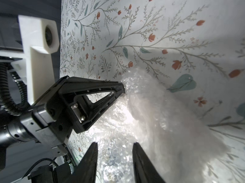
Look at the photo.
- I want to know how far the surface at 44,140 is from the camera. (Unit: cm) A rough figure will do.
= 11
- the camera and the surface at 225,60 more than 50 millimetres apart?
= Yes
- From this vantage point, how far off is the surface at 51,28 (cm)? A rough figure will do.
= 11
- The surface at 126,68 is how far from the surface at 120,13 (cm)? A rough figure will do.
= 10
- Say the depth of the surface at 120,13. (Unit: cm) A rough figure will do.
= 20
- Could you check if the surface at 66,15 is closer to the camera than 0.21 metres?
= No
